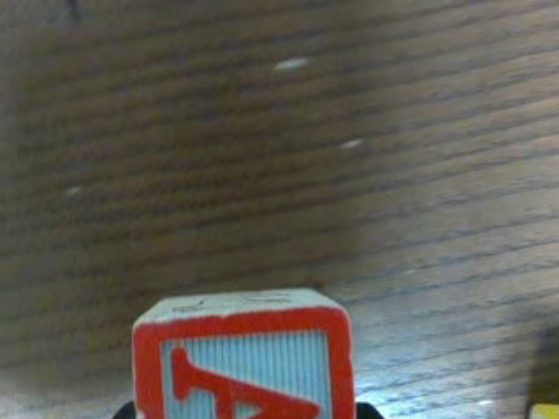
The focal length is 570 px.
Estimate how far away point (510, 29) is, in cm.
10.1
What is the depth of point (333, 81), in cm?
10.1
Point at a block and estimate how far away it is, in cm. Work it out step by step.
Location: (245, 400)
Edges: (138, 416), (352, 404)
Size in the image = √((352 − 138)² + (416 − 404)²) = 214 px
Actual size ≈ 2.9 cm
Depth = focal length × actual size / size in the image = 570 × 2.9 / 214 = 7.7 cm
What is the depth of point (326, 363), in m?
0.08
